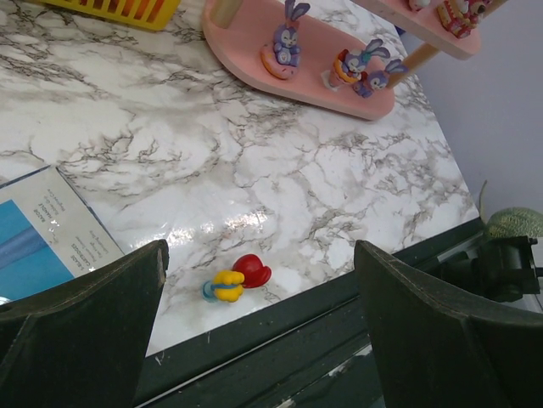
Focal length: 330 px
What is the current distance between the fingertips and the yellow basket at [151, 14], in m?
=> The yellow basket at [151, 14] is 0.370 m away.
